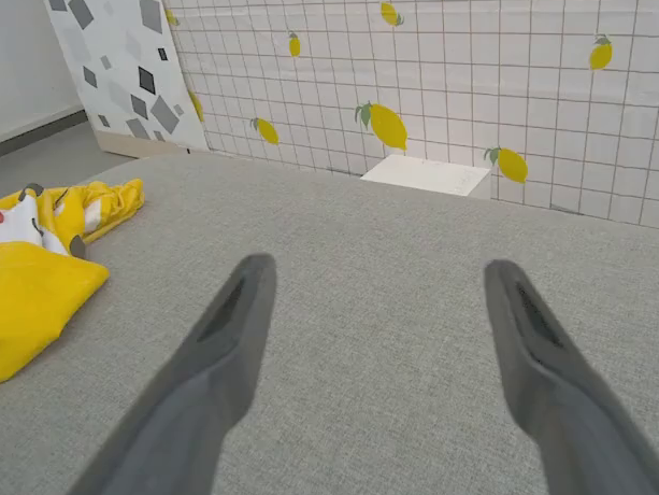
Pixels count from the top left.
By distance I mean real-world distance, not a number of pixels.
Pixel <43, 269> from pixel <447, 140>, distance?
~769 mm
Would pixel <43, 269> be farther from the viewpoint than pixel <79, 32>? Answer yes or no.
no
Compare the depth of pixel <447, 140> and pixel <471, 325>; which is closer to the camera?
pixel <471, 325>
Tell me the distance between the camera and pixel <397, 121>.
~1027 mm
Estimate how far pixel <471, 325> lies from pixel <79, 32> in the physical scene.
~1565 mm
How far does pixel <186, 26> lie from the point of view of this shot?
~1228 mm
